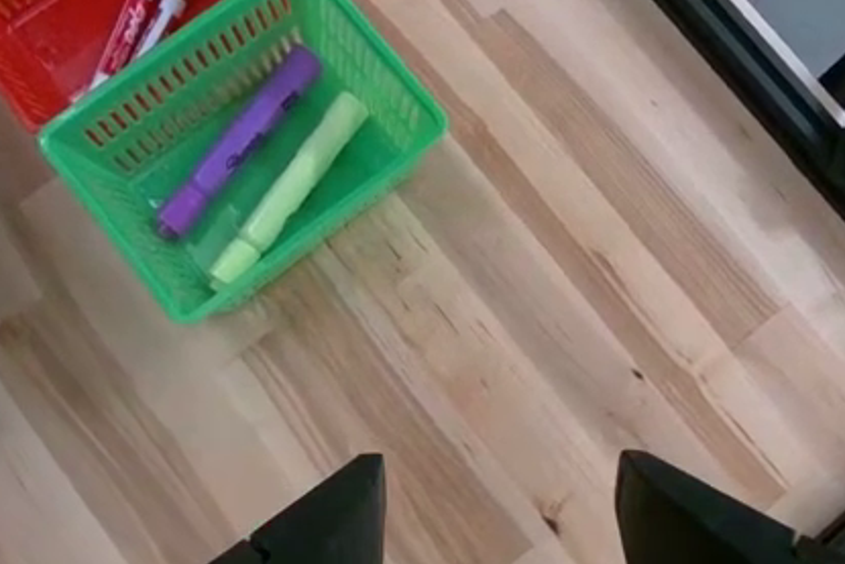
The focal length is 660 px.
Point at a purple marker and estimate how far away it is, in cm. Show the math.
Pixel: (296, 76)
Endpoints: (161, 234), (313, 53)
Apparent span = sqrt((313 - 161)^2 + (234 - 53)^2) = 236 px
True span: about 12.2 cm
Distance from the camera = focal length * true span / apparent span = 660 * 12.2 / 236 = 34.1 cm
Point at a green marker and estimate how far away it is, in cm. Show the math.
Pixel: (345, 117)
Endpoints: (220, 283), (358, 99)
Apparent span = sqrt((358 - 220)^2 + (283 - 99)^2) = 230 px
True span: about 11.7 cm
Distance from the camera = focal length * true span / apparent span = 660 * 11.7 / 230 = 33.6 cm
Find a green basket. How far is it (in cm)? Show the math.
Pixel: (129, 143)
Endpoints: (113, 239), (377, 35)
Apparent span = sqrt((377 - 113)^2 + (239 - 35)^2) = 334 px
True span: about 15.0 cm
Distance from the camera = focal length * true span / apparent span = 660 * 15.0 / 334 = 29.6 cm
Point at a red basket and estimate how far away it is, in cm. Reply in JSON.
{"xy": [33, 39], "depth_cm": 35.1}
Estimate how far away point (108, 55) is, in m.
0.344
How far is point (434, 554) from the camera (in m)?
0.330
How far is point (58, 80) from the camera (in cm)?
34.9
